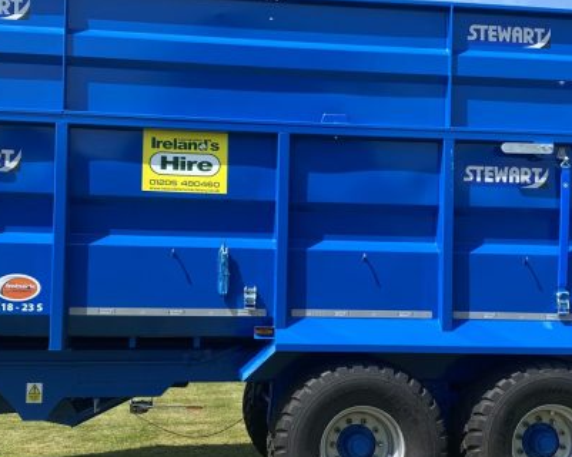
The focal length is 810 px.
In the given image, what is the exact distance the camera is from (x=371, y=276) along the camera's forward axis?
5321mm

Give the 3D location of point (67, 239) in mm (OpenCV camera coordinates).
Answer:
(-1375, 73, 5121)

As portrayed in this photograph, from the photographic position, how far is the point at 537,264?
5448 millimetres

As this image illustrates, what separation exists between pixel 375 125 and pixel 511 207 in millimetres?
1088

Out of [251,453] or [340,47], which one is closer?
[340,47]

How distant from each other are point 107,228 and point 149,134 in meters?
0.66

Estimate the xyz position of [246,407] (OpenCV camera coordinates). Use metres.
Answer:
(-0.34, 1.53, 6.87)

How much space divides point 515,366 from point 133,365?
8.33 ft

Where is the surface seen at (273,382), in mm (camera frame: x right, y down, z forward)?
(-85, 1036, 5413)

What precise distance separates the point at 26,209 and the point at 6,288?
1.67 feet

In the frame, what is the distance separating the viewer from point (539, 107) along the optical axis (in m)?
5.63

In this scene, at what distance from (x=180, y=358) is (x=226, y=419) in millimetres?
3896

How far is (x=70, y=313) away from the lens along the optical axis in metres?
5.12

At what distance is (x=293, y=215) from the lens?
17.5 feet

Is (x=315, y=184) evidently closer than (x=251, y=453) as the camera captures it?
Yes

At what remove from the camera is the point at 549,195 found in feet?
18.1

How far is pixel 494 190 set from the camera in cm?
546

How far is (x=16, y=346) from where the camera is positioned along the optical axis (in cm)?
531

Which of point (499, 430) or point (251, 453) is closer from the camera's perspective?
point (499, 430)

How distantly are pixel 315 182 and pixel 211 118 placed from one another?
2.60ft

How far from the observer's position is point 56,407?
210 inches
